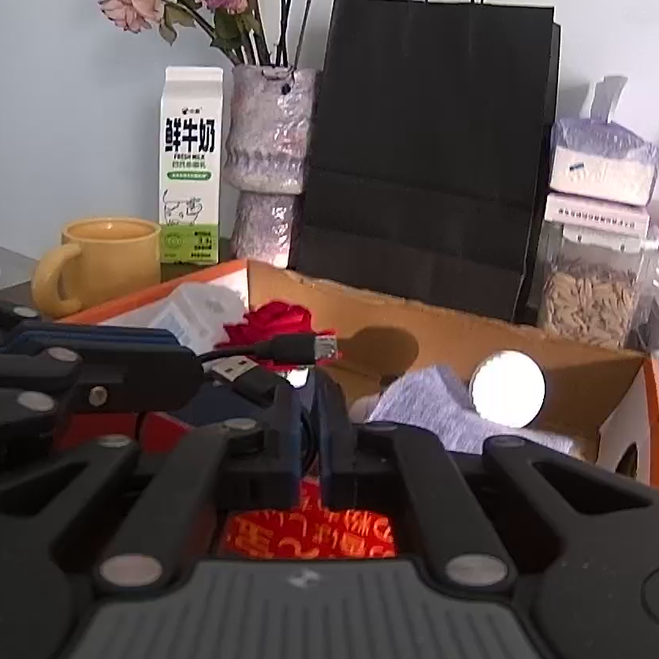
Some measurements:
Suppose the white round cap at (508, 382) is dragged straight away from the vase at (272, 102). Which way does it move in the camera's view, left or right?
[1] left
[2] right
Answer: 2
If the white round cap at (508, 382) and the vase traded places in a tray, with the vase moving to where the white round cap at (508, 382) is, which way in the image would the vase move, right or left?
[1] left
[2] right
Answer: 2
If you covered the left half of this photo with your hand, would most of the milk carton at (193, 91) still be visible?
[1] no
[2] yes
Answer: 1
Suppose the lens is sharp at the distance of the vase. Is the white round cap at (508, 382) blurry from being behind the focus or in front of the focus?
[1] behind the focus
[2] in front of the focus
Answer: 2
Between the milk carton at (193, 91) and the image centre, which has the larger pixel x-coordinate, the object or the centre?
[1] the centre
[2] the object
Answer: 1
